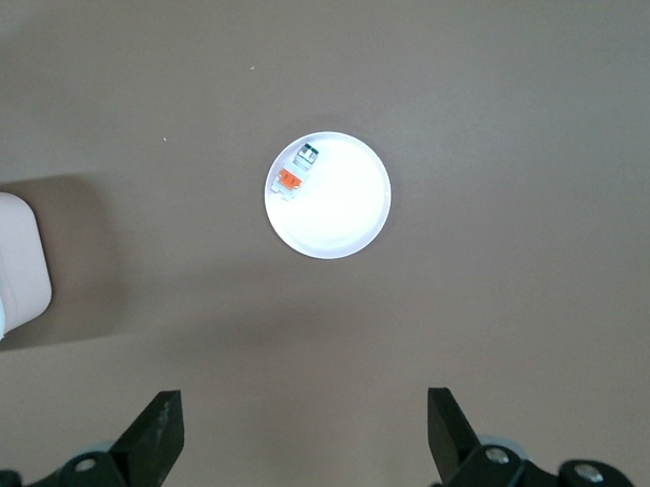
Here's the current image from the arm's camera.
Determine whether the pink plate located at x=348, y=205 or the spot at x=476, y=484 is closer to the camera.
The spot at x=476, y=484
Which is nearer in depth, the spot at x=542, y=335 or the spot at x=159, y=427?
The spot at x=159, y=427
Which is the more distant of the spot at x=196, y=226 and the spot at x=457, y=442?
The spot at x=196, y=226
How far is the spot at x=231, y=314 from me, looking through this camera? Roughly is fine.
653 mm
